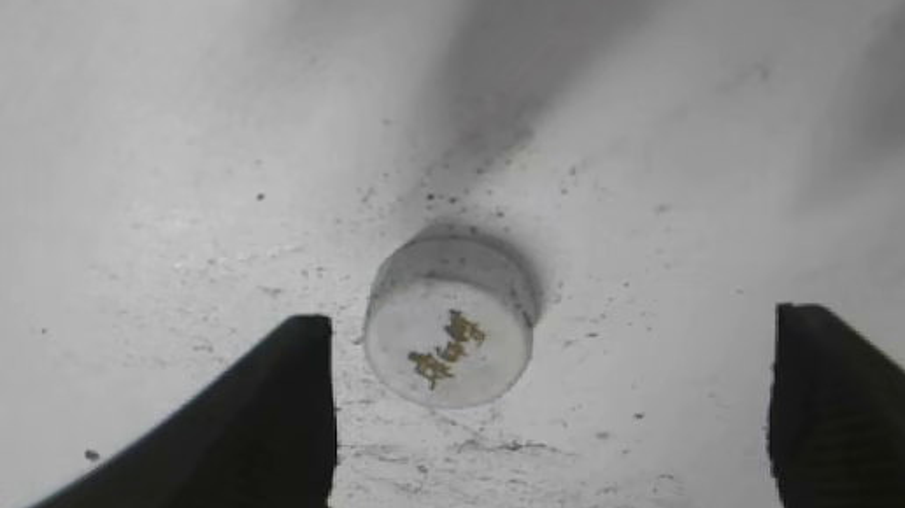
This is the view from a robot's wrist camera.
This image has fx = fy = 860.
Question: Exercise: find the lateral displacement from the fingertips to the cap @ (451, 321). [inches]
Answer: left by 0.7

